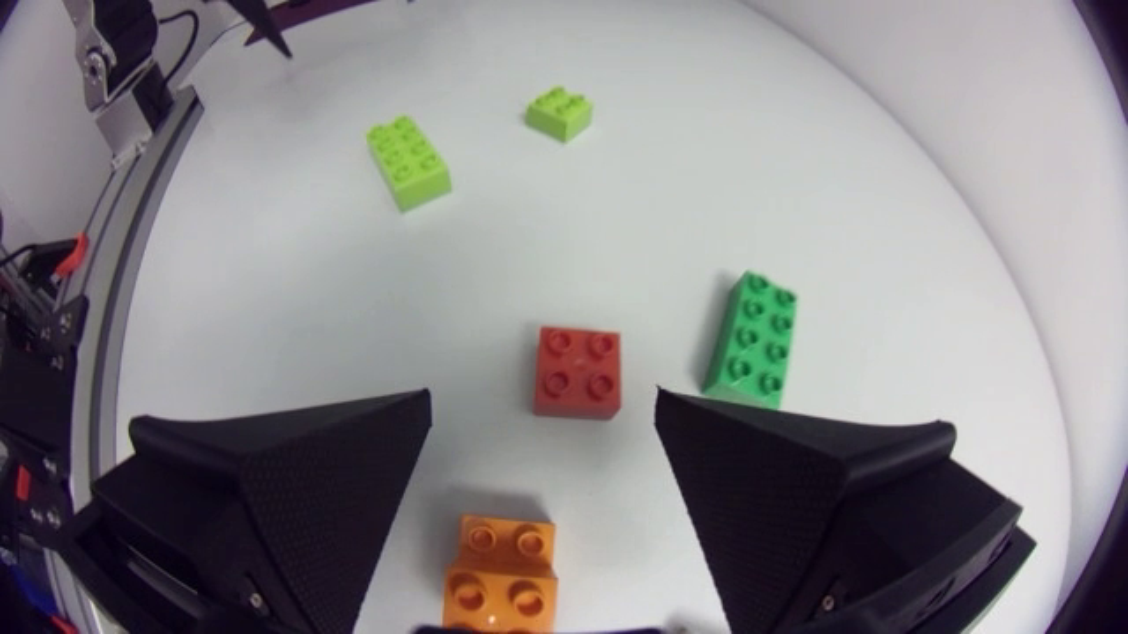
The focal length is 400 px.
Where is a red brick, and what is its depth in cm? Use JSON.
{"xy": [578, 368], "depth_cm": 14.7}
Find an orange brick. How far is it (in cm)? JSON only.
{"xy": [503, 567], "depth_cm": 9.8}
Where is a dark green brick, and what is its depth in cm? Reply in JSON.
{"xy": [755, 330], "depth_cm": 15.7}
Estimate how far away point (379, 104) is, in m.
0.265
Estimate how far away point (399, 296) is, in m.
0.179
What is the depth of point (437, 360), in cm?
16.5
